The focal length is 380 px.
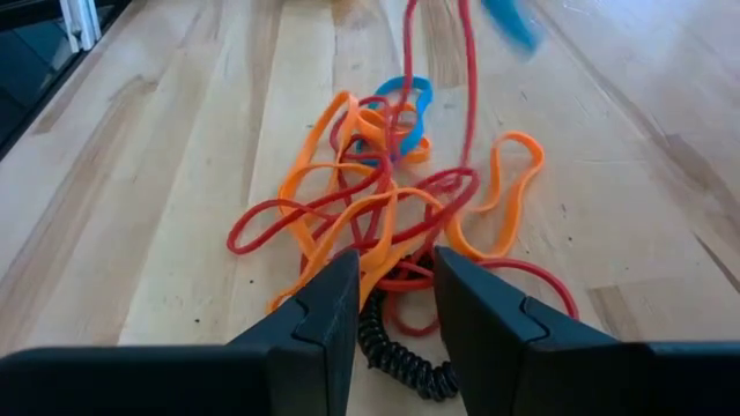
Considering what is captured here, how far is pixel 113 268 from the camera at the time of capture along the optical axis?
17.1cm

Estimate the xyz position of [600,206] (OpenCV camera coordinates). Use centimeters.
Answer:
(9.1, 0.0, 14.6)

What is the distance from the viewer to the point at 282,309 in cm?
7.0

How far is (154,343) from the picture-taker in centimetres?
14.4

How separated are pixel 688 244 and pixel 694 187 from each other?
28 millimetres

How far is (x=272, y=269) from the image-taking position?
0.16 metres

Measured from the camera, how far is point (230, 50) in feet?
0.95

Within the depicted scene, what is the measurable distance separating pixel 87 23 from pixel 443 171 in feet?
1.24

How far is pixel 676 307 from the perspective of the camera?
11.9 cm

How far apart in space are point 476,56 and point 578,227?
5.07 inches

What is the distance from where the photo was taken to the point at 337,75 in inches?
9.42

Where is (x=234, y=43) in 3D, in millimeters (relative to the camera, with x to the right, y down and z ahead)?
(-106, -129, 297)

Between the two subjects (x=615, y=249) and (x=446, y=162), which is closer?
(x=615, y=249)

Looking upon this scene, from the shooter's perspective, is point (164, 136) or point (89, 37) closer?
point (164, 136)

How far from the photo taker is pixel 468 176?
6.58 inches

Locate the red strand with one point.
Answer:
(472,105)

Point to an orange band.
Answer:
[376,247]

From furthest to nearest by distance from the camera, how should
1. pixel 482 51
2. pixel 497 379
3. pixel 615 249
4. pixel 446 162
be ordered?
pixel 482 51, pixel 446 162, pixel 615 249, pixel 497 379
